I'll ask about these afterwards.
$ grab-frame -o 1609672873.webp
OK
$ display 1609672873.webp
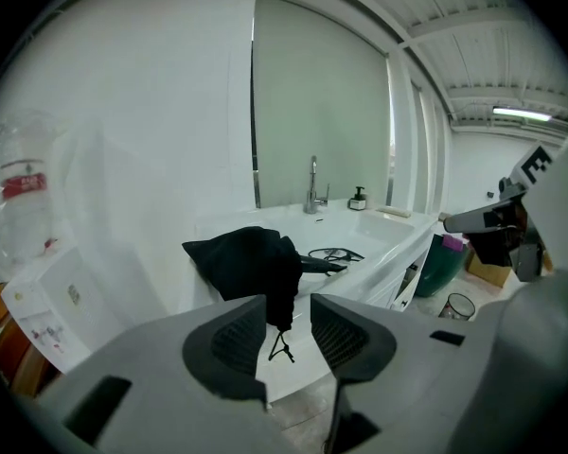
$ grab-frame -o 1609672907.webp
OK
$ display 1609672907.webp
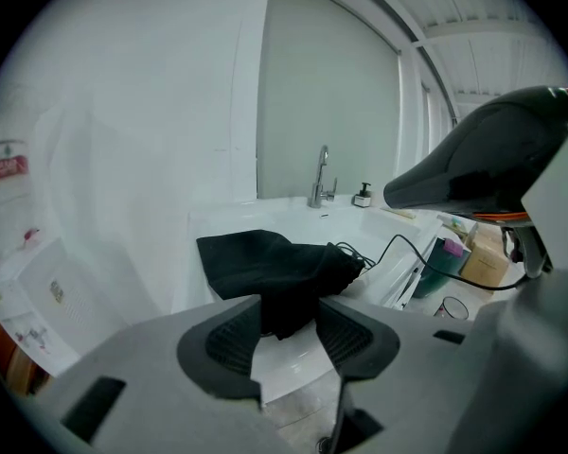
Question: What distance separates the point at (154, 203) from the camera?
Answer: 16.0 in from the camera.

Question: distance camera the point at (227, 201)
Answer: 20.5 in from the camera.

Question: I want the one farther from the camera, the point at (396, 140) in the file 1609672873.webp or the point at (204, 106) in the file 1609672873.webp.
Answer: That would be the point at (396, 140) in the file 1609672873.webp.

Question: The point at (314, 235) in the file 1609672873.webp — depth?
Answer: 25.3 in or so.

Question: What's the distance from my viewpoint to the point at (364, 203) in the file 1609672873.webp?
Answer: Approximately 31.0 in.

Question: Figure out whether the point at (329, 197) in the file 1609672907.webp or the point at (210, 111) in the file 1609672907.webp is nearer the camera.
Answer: Going with the point at (210, 111) in the file 1609672907.webp.

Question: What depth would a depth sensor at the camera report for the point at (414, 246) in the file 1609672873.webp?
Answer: Its depth is about 13.1 in.

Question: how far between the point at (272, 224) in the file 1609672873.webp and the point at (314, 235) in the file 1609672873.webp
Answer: Looks like 8.0 in.

